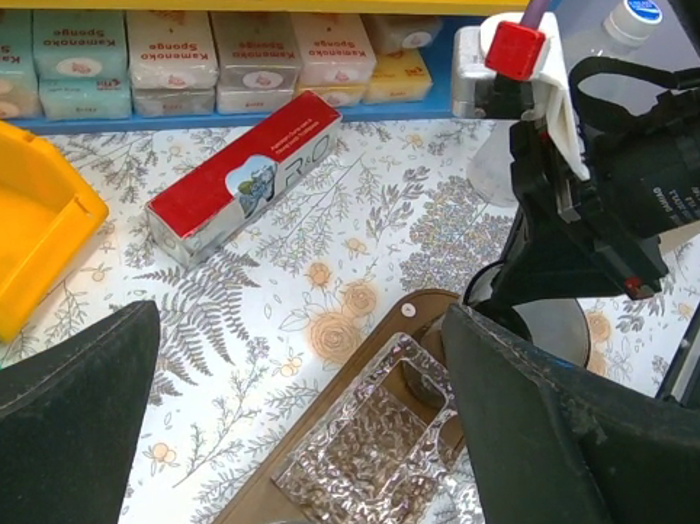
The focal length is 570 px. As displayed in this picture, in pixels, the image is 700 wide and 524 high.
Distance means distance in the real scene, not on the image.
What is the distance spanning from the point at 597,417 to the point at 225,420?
1.160ft

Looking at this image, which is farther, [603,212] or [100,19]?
[100,19]

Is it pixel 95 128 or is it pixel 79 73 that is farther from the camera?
pixel 95 128

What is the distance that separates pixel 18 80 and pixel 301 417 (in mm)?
330

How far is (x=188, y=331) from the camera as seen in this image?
0.42 m

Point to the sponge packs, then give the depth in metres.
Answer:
(175, 55), 0.450 metres

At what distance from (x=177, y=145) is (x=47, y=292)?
170 millimetres

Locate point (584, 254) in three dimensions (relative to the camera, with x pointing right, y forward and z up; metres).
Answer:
(0.120, 0.302, 0.004)

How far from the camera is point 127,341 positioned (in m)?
0.12

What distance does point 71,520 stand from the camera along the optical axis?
0.307 feet

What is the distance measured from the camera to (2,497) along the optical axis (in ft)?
0.23

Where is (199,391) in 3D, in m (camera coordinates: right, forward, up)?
(-0.108, 0.402, -0.092)

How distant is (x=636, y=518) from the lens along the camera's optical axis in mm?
67

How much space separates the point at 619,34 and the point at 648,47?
21.3cm

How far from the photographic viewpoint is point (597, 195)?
10.07 inches

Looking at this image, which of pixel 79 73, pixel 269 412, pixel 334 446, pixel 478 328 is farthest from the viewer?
pixel 79 73

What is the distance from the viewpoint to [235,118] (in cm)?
50.9

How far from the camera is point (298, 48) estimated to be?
49.1 cm
